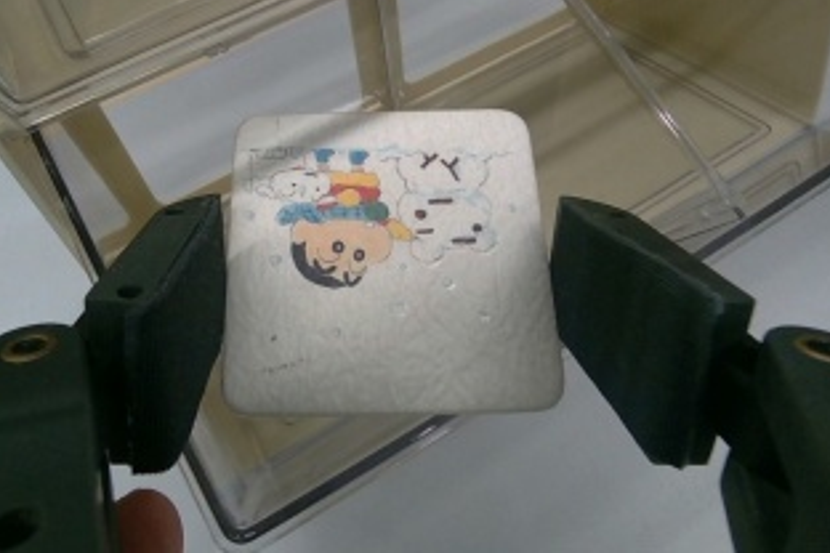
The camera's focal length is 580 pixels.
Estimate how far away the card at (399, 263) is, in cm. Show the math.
Actual size: about 5.1 cm
Endpoints: (230, 263), (546, 263)
Size in the image = 546 - 230 = 316 px
Distance from the camera = focal length * actual size / size in the image = 580 * 5.1 / 316 = 9.4 cm
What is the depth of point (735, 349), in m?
0.069
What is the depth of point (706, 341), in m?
0.068
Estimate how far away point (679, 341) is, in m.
0.071
